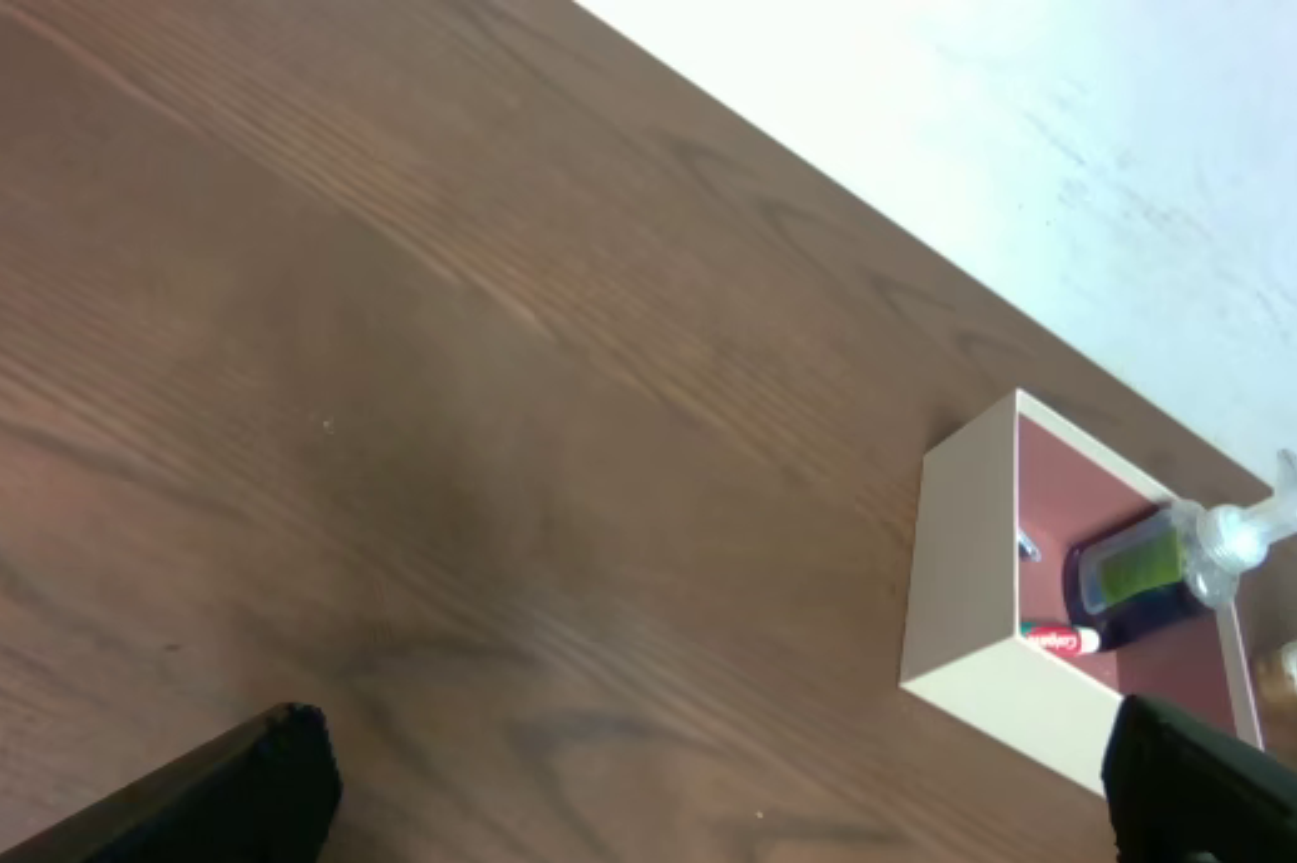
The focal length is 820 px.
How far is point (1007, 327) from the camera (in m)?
0.750
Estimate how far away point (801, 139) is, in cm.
70.7
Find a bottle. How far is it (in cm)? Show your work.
Pixel: (1150, 575)
Endpoints: (1168, 506), (1216, 608)
Size in pixels = sqrt((1216 - 1168)**2 + (608 - 506)**2) = 113 px
Real size ~ 7.0 cm
Distance = focal length * real size / size in pixels = 820 * 7.0 / 113 = 50.8 cm
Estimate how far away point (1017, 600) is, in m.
0.424
